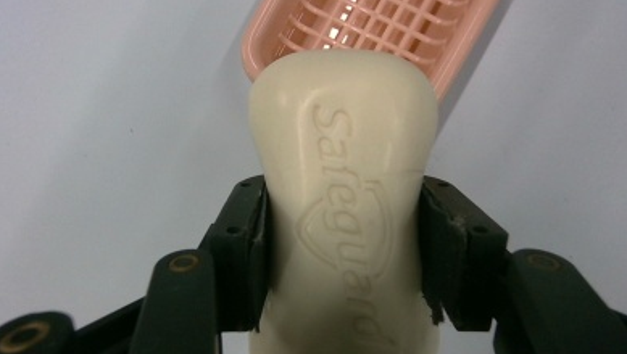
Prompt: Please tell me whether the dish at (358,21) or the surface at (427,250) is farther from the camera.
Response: The dish at (358,21)

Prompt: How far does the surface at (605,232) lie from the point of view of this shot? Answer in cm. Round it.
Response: 16cm

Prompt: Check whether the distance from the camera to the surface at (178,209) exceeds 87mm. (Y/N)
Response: Y

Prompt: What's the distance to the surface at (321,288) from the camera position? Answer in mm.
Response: 82mm

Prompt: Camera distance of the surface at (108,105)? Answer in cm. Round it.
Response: 19cm

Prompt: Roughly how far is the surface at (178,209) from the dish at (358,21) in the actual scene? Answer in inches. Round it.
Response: 5in

